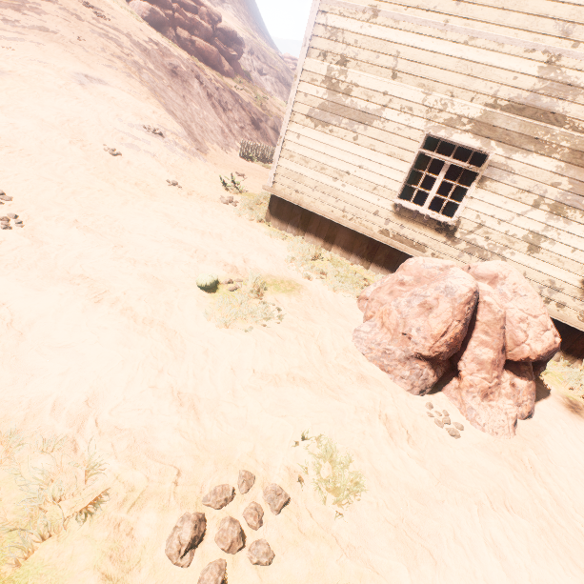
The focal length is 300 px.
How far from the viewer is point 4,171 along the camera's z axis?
618 cm

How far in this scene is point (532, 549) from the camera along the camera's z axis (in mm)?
2801

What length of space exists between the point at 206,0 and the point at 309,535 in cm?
6621

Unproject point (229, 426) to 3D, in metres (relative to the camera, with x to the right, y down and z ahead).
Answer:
(-0.62, 1.33, 3.00)

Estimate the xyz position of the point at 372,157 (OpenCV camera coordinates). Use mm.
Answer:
(1850, -3086, 7055)

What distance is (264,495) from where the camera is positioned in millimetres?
2515

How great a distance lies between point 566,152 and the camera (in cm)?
555

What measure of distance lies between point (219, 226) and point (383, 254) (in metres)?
4.19

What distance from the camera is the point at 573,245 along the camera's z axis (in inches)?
231

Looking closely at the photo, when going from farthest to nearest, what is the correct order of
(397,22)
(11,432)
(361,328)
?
1. (397,22)
2. (361,328)
3. (11,432)

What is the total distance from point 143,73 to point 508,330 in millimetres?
18335

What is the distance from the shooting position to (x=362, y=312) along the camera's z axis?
5985 mm

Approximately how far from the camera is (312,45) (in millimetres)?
6932

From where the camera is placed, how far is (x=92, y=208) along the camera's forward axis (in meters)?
6.38

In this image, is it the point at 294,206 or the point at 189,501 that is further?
the point at 294,206

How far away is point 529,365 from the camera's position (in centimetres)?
470

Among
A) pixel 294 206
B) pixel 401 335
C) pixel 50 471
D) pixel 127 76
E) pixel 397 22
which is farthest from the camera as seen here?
pixel 127 76

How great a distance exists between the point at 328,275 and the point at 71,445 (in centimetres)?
542

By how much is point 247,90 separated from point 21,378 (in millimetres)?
33117

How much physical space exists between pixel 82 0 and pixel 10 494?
74.6 feet

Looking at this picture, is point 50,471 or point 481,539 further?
point 481,539

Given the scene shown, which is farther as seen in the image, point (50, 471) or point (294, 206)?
point (294, 206)

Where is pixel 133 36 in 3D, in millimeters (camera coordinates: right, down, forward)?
(-8412, -13591, 16601)
